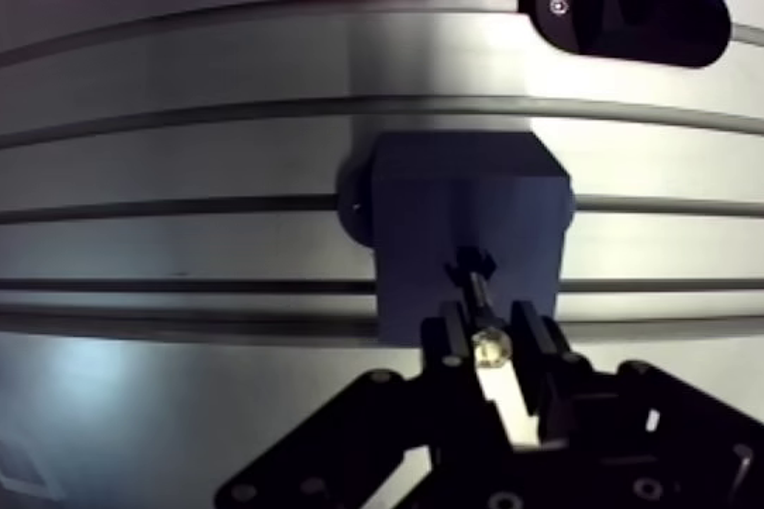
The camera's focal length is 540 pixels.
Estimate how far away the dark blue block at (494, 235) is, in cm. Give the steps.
Real size ~ 7.4 cm
Edge pixels: (372, 240), (562, 233)
Size in pixels = sqrt((562 - 372)**2 + (240 - 233)**2) = 190 px
Distance = focal length * real size / size in pixels = 540 * 7.4 / 190 = 21.0 cm
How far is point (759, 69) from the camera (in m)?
0.225
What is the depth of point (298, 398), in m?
0.324
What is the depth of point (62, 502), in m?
0.408
